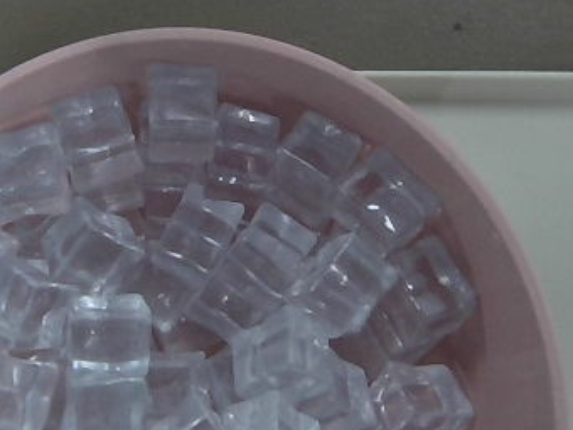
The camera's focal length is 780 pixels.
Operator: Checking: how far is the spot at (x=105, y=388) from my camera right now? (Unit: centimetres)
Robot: 24.0 cm.
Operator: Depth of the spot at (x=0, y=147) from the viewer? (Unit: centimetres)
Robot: 22.5 cm.
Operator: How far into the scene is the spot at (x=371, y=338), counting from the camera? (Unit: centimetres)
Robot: 24.6 cm.
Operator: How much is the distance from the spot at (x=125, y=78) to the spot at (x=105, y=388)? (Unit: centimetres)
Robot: 9.5 cm.
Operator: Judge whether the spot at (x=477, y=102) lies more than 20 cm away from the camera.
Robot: Yes.
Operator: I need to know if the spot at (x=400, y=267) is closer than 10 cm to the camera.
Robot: No.
